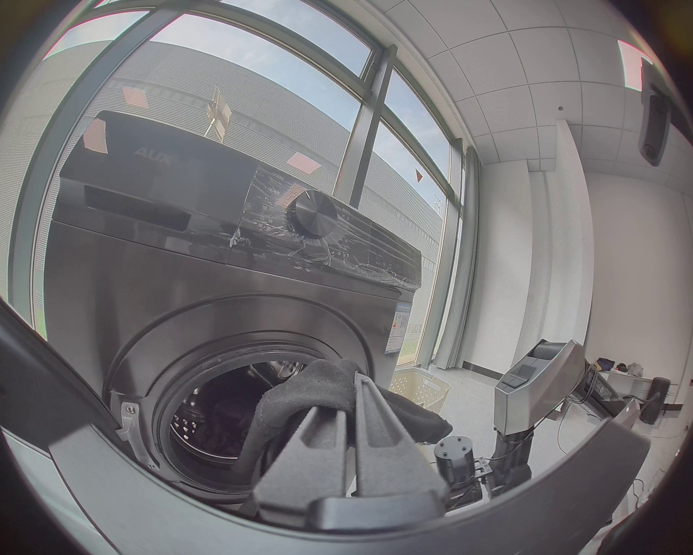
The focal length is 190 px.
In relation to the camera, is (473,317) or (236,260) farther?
(473,317)

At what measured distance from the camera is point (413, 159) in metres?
1.471

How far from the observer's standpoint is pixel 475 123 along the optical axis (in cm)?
160.8

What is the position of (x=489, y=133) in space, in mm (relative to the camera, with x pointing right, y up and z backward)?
(1820, 1817, -1635)

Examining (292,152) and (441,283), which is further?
(441,283)

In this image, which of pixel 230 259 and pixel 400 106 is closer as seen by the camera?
pixel 230 259

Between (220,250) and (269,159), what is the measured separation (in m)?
0.851

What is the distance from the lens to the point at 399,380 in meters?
0.882

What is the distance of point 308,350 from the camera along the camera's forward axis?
0.831 feet

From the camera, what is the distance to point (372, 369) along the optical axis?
0.352 meters

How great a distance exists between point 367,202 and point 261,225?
105.5cm

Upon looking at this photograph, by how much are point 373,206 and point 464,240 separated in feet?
4.938

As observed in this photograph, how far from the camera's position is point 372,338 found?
33.6 cm

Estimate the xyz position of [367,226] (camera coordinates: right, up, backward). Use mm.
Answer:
(35, 81, -300)

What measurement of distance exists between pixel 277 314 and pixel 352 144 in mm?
1179

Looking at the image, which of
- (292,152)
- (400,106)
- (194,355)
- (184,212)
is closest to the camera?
(184,212)

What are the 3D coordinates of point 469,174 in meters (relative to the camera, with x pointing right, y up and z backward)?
(1.648, 1.355, -2.039)

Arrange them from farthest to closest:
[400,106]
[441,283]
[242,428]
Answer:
[441,283] > [400,106] > [242,428]

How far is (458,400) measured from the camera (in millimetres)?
1205

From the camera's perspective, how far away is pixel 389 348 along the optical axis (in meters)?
0.377

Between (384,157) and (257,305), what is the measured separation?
1413 millimetres

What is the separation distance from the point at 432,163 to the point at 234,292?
2.006 meters

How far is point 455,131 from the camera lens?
184.9 centimetres
